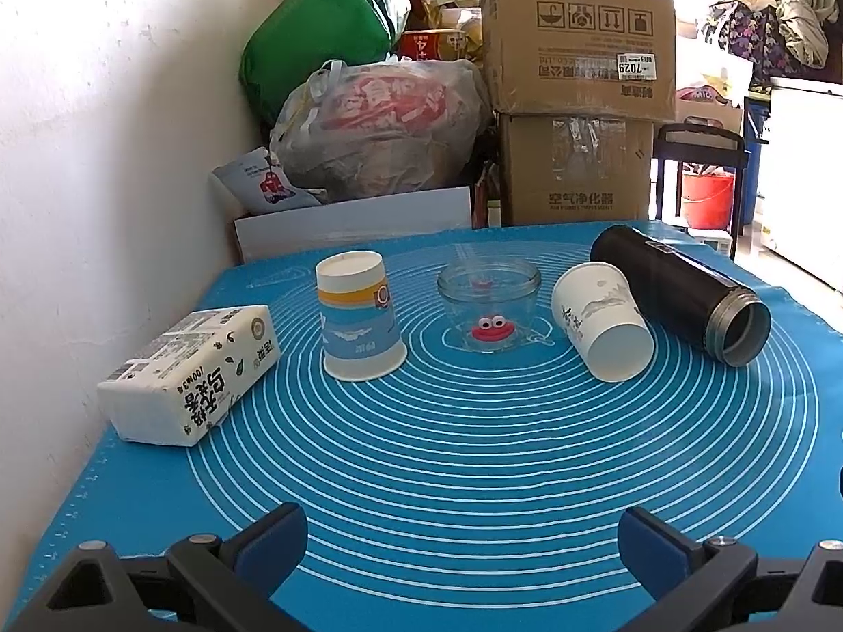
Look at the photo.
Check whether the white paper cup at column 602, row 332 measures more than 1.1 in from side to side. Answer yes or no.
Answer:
Yes.
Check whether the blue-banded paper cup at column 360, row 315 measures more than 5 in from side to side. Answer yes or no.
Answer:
No.
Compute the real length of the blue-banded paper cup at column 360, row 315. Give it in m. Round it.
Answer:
0.10 m.
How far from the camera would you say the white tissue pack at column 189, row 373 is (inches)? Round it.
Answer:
12 in.
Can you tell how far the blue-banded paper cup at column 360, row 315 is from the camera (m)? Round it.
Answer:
0.36 m.
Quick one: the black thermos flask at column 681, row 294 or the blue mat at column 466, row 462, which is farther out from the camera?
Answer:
The black thermos flask.
